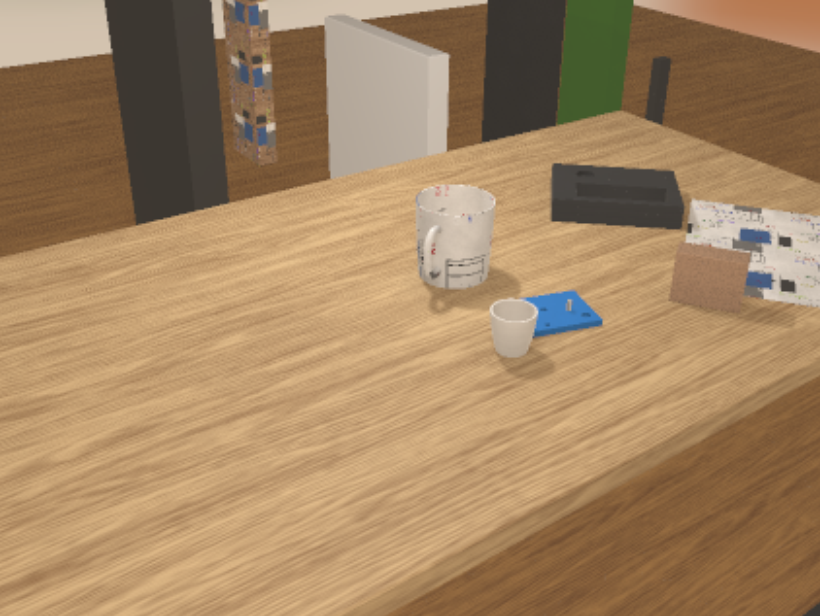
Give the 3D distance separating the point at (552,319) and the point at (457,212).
216 mm
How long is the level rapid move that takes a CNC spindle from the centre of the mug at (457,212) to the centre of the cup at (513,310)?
193 mm
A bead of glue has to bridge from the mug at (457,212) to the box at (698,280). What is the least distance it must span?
227 mm
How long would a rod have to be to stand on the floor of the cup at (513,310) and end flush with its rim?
47 mm
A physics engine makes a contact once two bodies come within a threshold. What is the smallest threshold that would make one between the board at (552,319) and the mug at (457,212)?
61 mm
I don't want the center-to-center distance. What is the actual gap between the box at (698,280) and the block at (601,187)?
185 mm
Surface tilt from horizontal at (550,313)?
0°
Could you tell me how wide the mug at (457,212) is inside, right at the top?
97 mm
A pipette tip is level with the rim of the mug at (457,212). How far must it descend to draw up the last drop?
98 mm
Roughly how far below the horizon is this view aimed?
30°
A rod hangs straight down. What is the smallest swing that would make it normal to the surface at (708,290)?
90°
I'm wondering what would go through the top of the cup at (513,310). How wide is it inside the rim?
48 mm
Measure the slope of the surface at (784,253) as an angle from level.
0°
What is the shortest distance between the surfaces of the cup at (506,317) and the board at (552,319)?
12 mm
